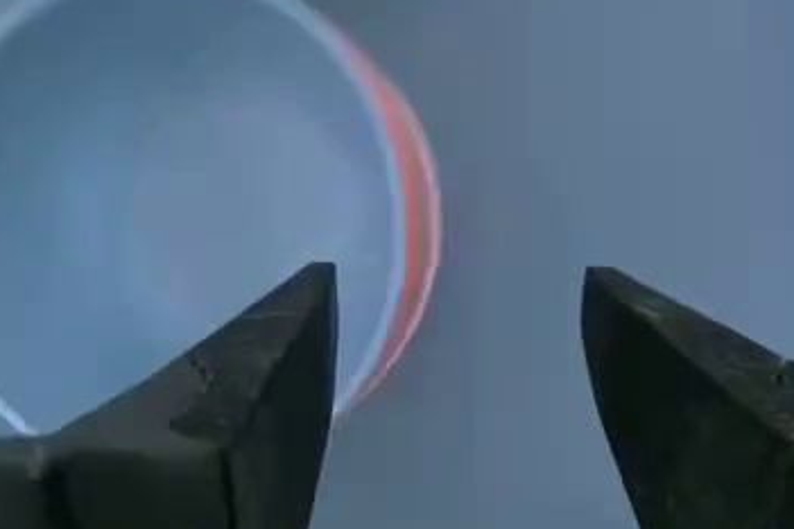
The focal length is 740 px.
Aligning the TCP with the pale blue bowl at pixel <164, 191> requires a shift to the left.
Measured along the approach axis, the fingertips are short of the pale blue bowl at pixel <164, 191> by 180 mm.
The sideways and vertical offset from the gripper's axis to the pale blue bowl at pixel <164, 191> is 101 mm left and 57 mm down.
